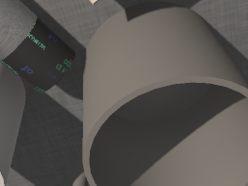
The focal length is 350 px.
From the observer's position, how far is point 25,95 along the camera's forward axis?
0.791 ft

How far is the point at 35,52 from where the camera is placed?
0.190m

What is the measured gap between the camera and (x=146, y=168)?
21.9 cm

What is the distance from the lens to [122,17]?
8.08 inches

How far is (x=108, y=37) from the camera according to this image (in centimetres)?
19.8
